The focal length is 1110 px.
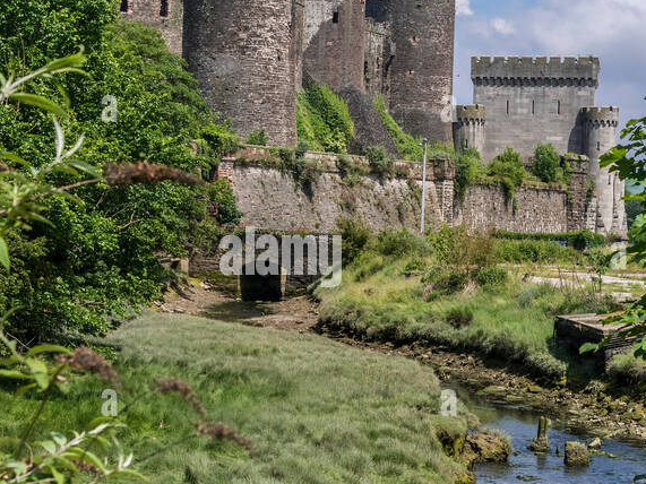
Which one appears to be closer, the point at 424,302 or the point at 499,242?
the point at 424,302

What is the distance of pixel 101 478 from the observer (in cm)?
289

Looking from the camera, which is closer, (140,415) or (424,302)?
(140,415)

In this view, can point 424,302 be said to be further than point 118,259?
Yes

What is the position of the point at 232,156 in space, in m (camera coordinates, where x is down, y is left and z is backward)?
(-3.89, 4.16, -50.93)

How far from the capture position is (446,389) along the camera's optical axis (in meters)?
26.2

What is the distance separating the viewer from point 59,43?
686 inches

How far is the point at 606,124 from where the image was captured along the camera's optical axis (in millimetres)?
78770

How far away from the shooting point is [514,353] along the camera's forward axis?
100ft

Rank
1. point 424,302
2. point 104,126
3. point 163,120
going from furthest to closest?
point 424,302
point 163,120
point 104,126

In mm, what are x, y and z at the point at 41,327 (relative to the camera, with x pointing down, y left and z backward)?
(1232, 4070, -15825)

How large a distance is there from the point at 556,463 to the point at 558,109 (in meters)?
62.6

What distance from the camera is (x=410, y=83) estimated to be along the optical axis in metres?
69.5

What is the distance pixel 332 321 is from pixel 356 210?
18.0 m

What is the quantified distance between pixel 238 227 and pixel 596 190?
98.9 feet

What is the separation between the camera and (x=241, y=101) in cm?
5346

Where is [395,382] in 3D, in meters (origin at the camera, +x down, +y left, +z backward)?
(3.14, -1.61, -24.61)

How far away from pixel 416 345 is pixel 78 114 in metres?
18.5

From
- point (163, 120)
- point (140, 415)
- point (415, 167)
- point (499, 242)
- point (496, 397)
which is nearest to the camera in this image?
point (140, 415)

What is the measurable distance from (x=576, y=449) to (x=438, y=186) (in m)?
42.0

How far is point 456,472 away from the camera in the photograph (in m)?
17.5

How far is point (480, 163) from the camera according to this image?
69472mm

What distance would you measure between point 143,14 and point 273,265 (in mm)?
16545
